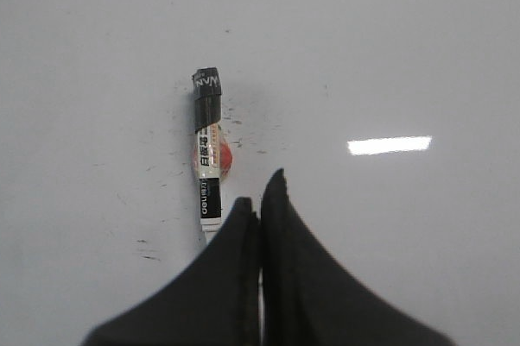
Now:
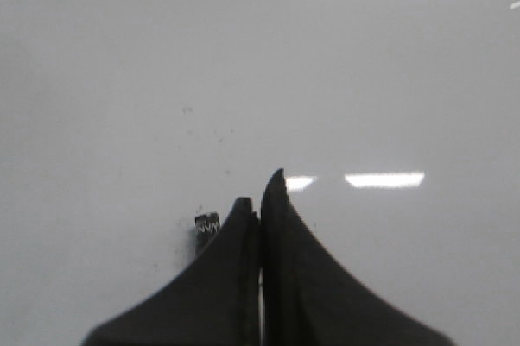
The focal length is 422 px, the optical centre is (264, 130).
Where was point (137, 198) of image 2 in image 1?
[128, 59]
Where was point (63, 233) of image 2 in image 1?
[48, 96]
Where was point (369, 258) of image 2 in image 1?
[385, 118]
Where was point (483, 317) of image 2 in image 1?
[512, 177]
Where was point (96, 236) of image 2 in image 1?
[84, 99]
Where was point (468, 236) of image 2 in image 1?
[496, 92]
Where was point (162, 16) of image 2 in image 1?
out of view
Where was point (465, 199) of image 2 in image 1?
[492, 53]
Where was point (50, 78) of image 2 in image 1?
out of view
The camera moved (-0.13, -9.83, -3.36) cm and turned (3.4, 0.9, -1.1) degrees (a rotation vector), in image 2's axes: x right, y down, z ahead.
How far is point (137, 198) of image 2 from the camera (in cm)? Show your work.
Match in image 1: (128, 59)
Lens distortion: small
With the camera's turn undone = (128, 59) rotated by (-3.4, -0.9, 1.1) degrees = (123, 82)
Disparity in y = 82 - 198 = -116 px
Pixels from centre = 82 - 130 = -48 px
Depth = (focal length × move down - pixels from centre × move ahead) / disparity = (422 × (-9.83) - (-48) × (-3.36)) / (-116) = (-4148.26 - 161.28) / (-116) = -4309.54 / (-116) = 37.2 cm
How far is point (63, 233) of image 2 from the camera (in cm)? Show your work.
Match in image 1: (48, 96)
Lens distortion: small
With the camera's turn undone = (48, 96) rotated by (-3.4, -0.9, 1.1) degrees = (41, 117)
Disparity in y = 117 - 233 = -116 px
Pixels from centre = 117 - 130 = -13 px
Depth = (focal length × move down - pixels from centre × move ahead) / disparity = (422 × (-9.83) - (-13) × (-3.36)) / (-116) = (-4148.26 - 43.68) / (-116) = -4191.94 / (-116) = 36.1 cm
